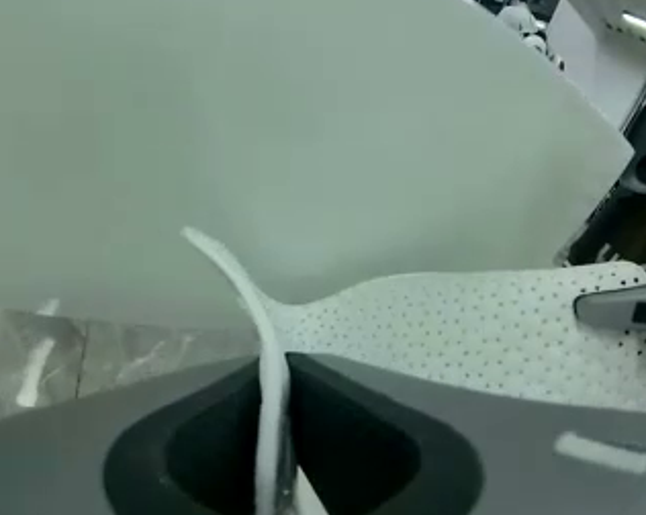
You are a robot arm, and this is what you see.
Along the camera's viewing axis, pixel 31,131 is 21 cm out.
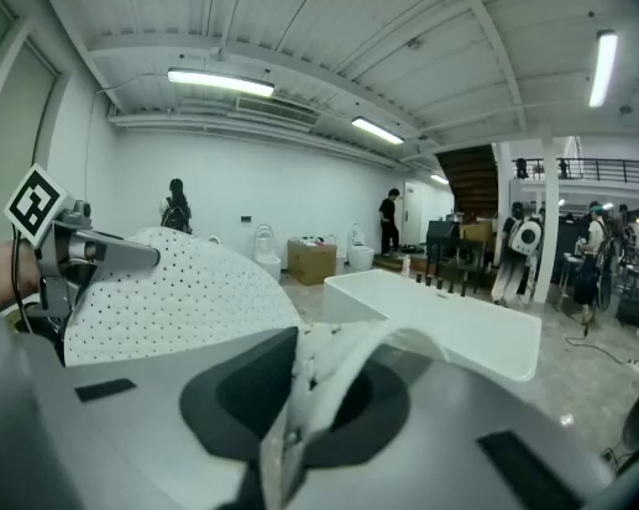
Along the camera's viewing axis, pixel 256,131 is 253 cm out.
